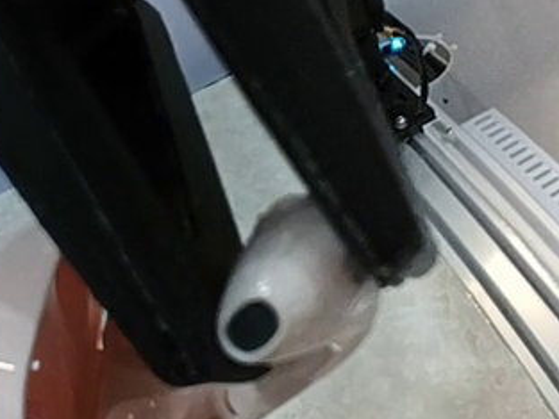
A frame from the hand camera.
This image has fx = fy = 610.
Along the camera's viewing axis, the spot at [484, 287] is 424 mm out.
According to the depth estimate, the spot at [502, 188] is 476 mm from the camera.
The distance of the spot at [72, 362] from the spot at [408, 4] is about 716 mm.
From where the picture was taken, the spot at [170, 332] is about 51 mm away.
